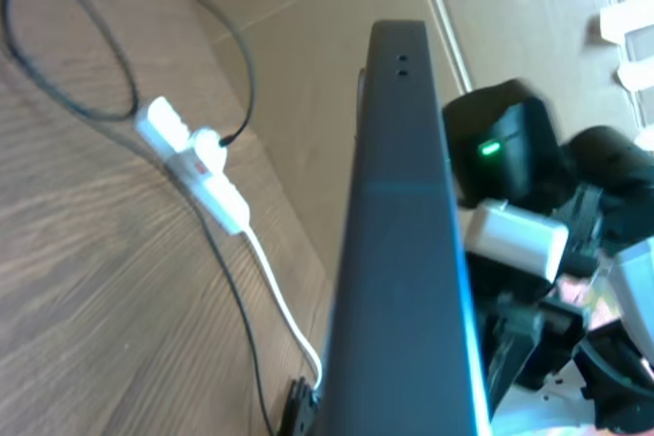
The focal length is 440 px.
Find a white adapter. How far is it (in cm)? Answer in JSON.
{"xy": [194, 155], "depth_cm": 53.2}
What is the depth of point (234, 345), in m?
0.542
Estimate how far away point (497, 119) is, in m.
0.258
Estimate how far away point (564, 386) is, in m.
0.429
